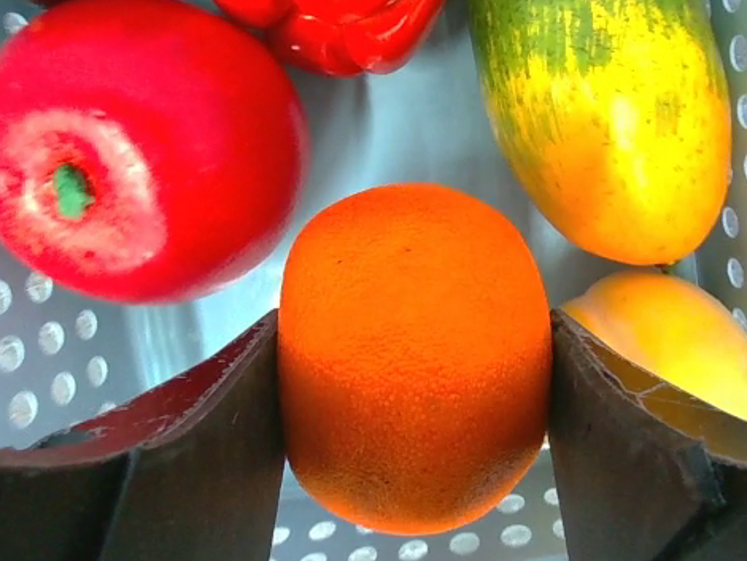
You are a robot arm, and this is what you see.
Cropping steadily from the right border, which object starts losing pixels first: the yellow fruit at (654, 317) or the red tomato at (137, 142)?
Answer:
the yellow fruit
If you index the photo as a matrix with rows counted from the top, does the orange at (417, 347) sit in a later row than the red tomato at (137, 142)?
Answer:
yes
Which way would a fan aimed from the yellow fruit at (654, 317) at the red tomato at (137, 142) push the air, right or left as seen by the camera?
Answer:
left
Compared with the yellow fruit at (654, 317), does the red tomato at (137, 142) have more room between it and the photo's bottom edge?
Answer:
yes
